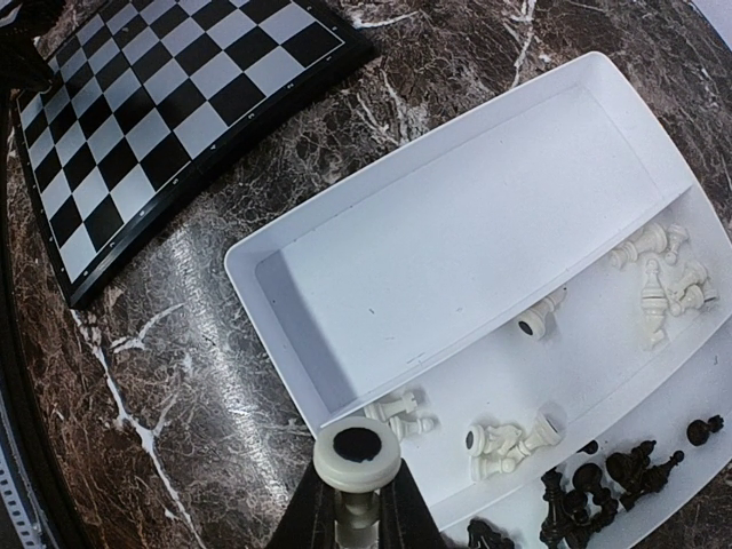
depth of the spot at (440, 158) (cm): 22
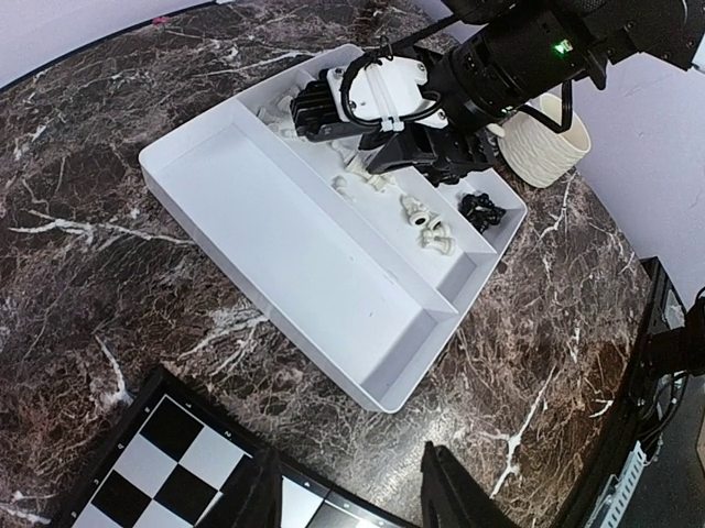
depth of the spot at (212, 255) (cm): 27
